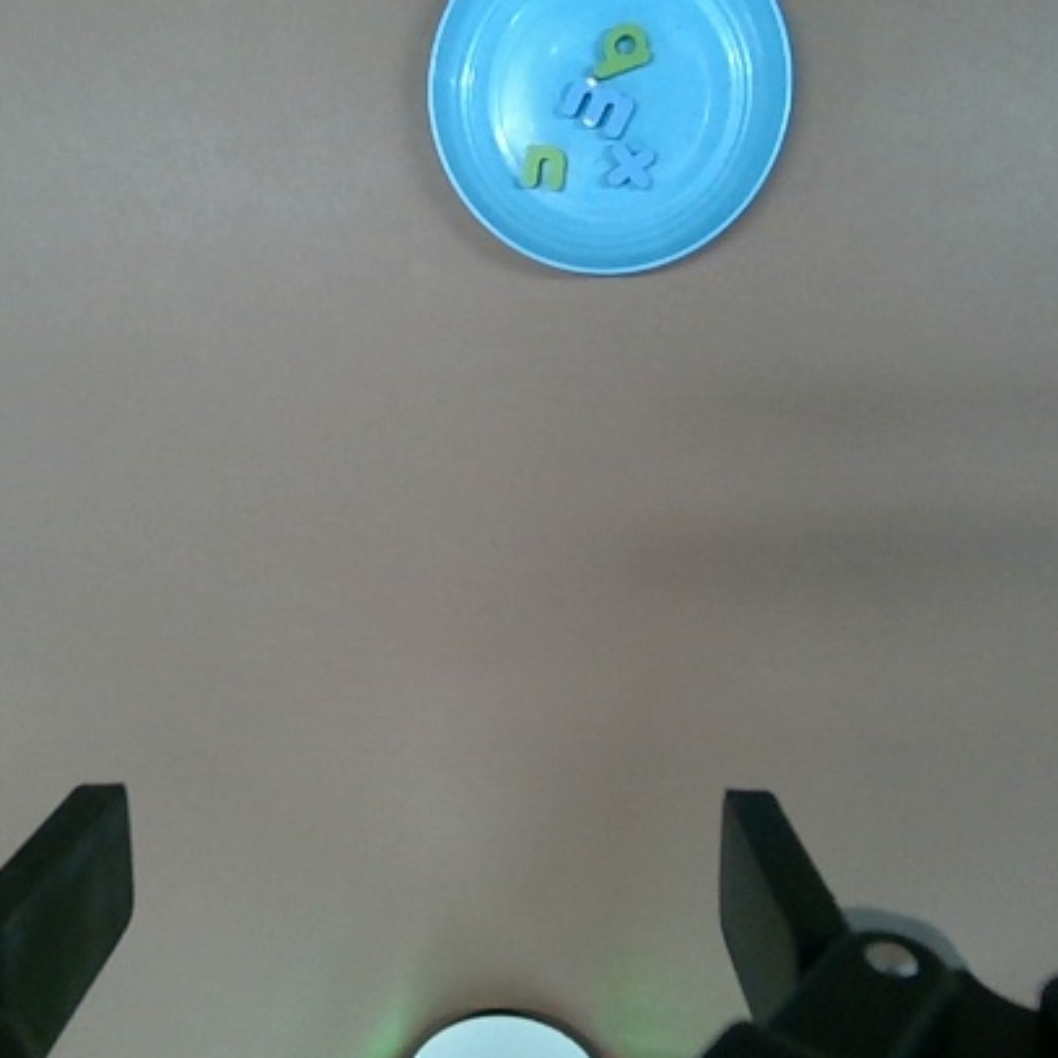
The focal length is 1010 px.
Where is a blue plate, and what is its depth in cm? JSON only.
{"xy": [610, 73], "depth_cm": 56.5}
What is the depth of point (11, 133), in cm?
59.4
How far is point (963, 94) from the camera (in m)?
0.57
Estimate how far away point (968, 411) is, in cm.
60.2
